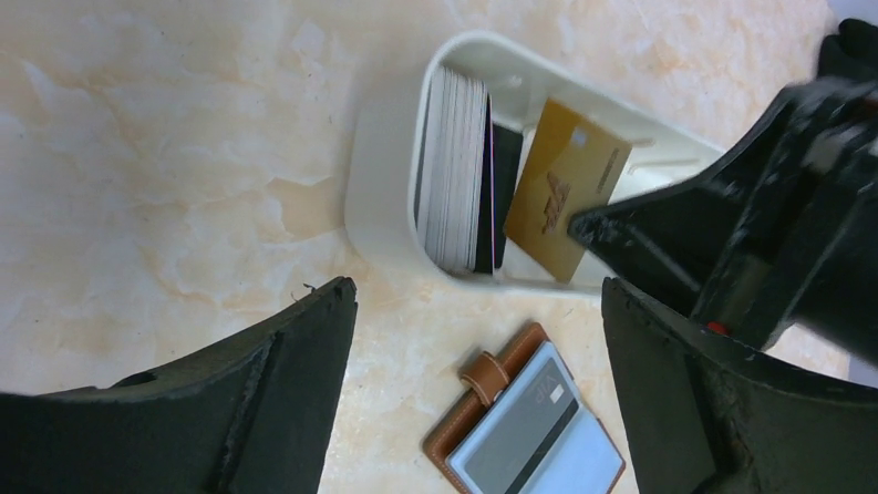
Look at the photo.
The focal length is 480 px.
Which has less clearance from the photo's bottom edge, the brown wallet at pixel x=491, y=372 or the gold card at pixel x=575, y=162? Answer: the brown wallet
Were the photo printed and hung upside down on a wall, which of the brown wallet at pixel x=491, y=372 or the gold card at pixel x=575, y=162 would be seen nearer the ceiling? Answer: the brown wallet
